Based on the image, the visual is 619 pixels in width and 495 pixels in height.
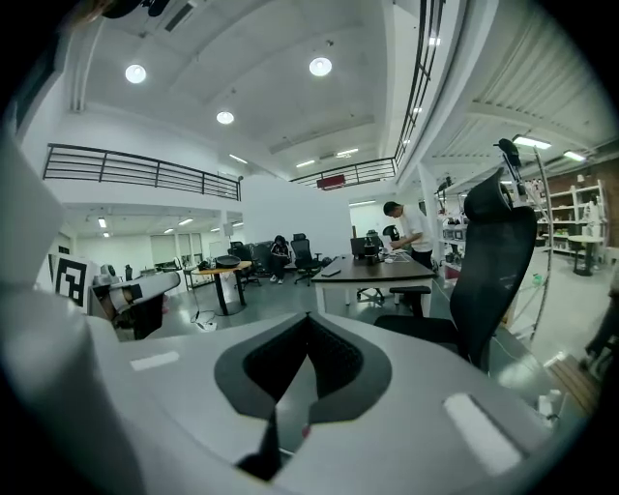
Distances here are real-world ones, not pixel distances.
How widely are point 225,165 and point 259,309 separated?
726.1cm

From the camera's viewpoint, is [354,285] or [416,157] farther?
[416,157]

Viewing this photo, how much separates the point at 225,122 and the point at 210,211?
9.306 feet

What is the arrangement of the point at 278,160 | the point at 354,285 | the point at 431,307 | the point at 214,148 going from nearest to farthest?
1. the point at 354,285
2. the point at 431,307
3. the point at 214,148
4. the point at 278,160

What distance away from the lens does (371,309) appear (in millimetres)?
1690

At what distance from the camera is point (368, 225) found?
18.623ft

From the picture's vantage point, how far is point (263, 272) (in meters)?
4.049

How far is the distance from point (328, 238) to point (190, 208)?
13.334 feet

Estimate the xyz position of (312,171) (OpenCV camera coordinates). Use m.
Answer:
(0.207, -4.509, 8.827)

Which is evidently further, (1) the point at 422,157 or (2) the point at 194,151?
(2) the point at 194,151

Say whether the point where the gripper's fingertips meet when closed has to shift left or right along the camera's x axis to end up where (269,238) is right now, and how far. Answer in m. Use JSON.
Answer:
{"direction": "left", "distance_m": 1.254}

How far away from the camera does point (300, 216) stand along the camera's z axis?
4.185 metres

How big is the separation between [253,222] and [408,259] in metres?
4.543

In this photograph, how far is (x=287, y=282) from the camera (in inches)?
131.65

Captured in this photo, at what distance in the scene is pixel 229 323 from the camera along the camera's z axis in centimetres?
164.7

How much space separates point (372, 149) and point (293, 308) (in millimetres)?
8850

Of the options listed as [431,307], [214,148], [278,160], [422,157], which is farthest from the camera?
[278,160]

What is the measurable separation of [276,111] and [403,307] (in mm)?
6807

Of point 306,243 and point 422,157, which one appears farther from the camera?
point 306,243

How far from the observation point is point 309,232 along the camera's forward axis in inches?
161.67

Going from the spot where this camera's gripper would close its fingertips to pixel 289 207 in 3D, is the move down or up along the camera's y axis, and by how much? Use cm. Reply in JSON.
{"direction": "up", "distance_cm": 108.6}

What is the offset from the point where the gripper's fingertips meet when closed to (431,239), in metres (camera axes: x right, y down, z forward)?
(1.416, -0.083, 1.292)

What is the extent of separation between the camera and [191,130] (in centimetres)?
346.0

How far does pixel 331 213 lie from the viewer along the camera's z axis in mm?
3965

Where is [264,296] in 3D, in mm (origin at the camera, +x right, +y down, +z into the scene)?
(-846, 1023, 2580)

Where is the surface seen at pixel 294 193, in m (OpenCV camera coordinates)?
(-0.453, -1.439, 4.234)

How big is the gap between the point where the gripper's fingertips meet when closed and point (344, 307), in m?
2.016
